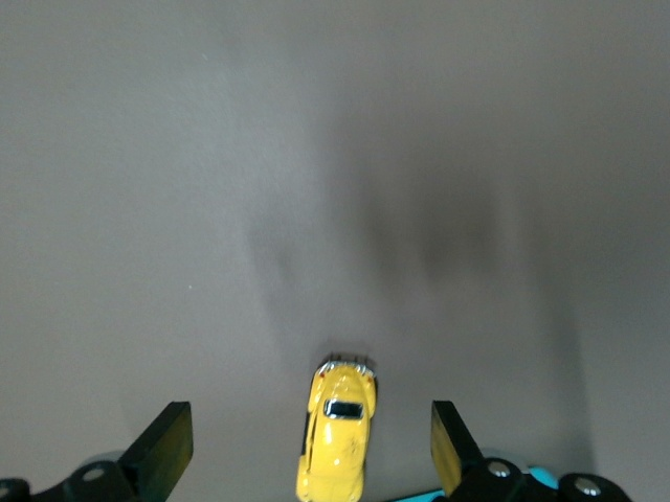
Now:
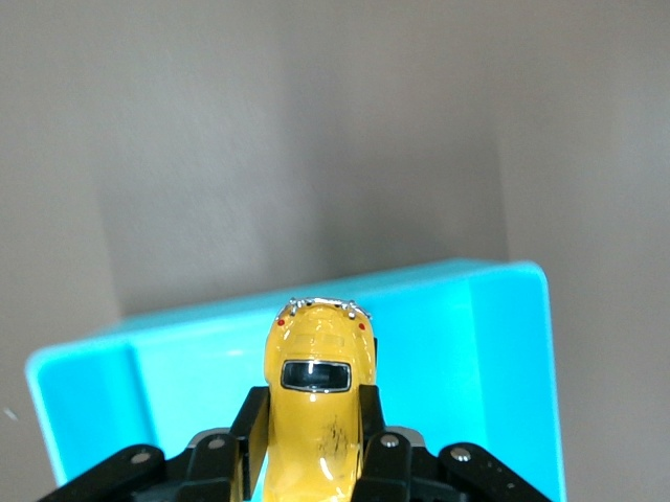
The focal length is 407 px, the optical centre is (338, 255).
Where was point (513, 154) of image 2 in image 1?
[599, 346]
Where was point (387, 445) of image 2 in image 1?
on the gripper
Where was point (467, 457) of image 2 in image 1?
on the gripper
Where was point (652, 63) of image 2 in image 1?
out of view
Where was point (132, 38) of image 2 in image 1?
[147, 272]
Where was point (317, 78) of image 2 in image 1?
[357, 291]
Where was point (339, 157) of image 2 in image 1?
[388, 372]
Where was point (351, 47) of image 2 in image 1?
[394, 251]
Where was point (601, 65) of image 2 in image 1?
out of view
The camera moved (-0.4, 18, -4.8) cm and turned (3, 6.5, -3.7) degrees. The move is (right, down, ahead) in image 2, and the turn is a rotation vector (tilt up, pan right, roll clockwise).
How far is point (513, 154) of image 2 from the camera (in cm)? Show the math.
In image 1: (599, 346)
Lens distortion: small
Without the rotation = (599, 346) rotated by (-3, -6.5, 3.7) degrees = (534, 377)
Shift in y = 377 − 154 = 223 px
Pixels from centre = 377 − 255 = 122 px
Depth = (focal length × move down − pixels from centre × move ahead) / shift = (407 × 18 − 122 × (-4.8)) / 223 = (7326 − (-585.6)) / 223 = 7911.6 / 223 = 35.5 cm
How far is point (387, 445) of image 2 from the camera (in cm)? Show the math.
In image 1: it moves with the camera, so can't triangulate
Estimated depth ≈ 11.5 cm
